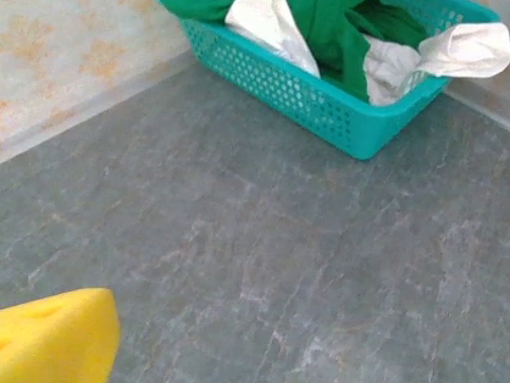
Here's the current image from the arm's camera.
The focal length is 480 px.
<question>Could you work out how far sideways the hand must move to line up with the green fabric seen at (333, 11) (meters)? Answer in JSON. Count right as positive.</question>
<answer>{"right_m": 0.015}</answer>
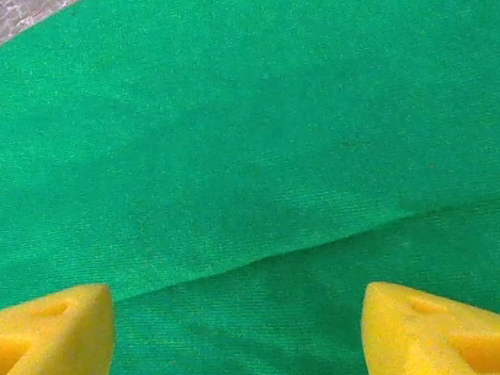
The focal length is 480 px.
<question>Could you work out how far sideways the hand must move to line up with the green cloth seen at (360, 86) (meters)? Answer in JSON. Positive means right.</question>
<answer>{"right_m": 0.028}</answer>
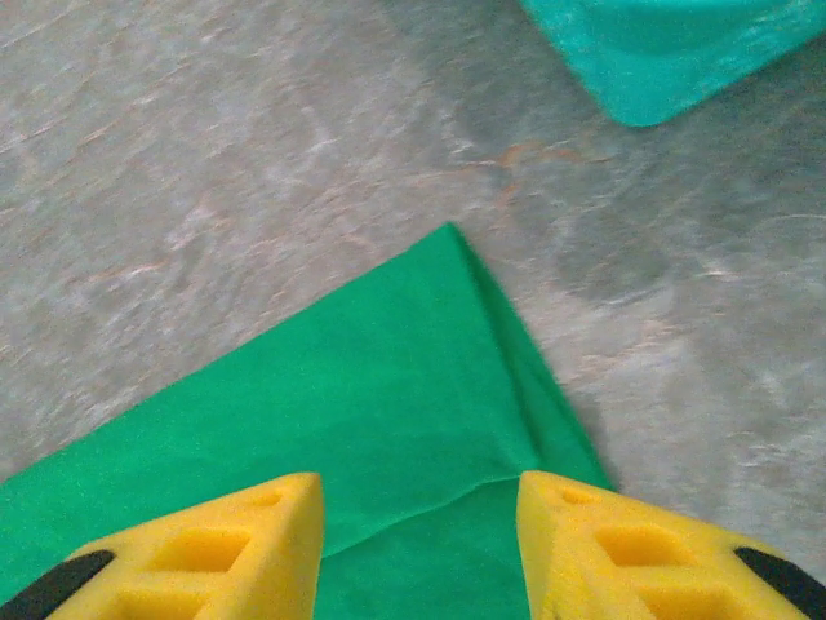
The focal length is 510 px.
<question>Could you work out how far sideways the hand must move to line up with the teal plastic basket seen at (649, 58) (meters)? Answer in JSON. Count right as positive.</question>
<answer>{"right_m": 0.056}</answer>
